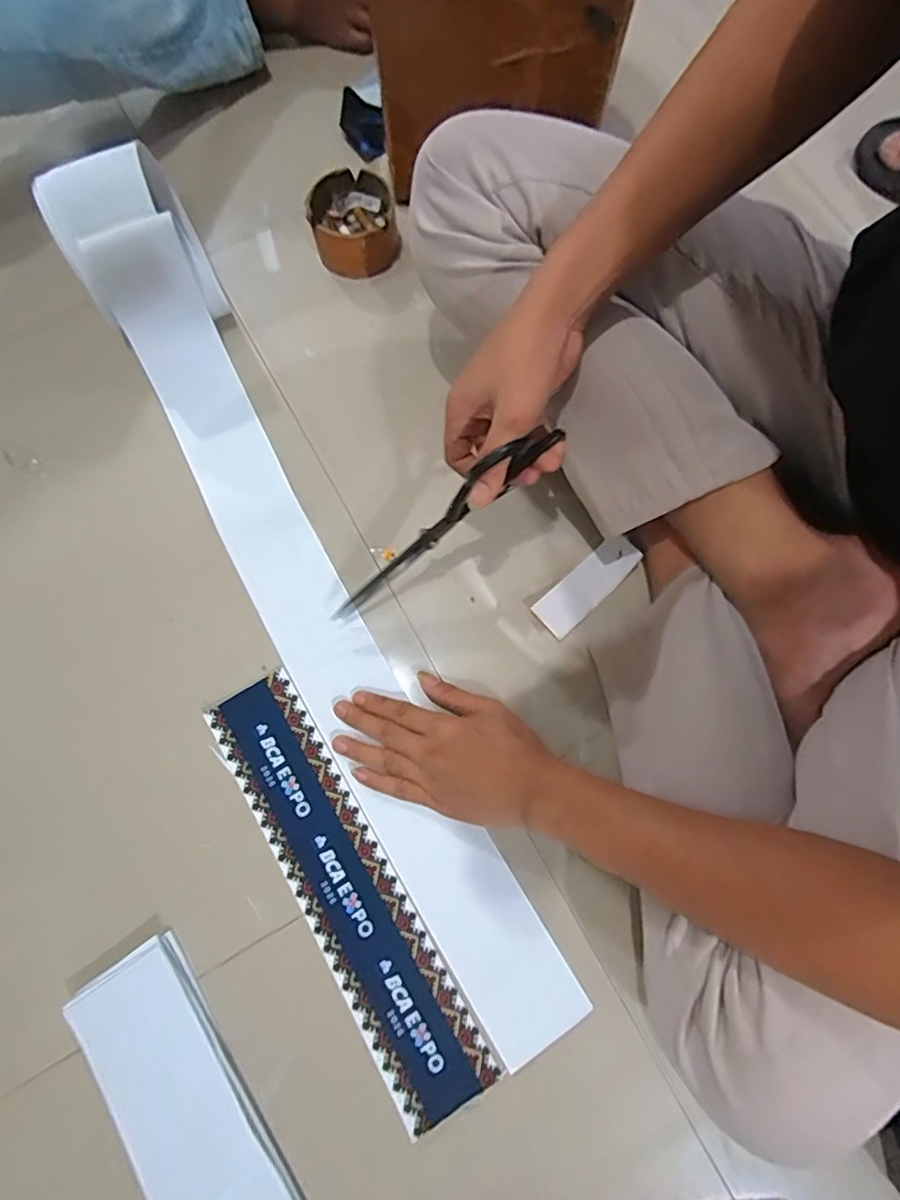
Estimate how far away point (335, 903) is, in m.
0.446
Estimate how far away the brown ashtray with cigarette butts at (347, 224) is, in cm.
57.2
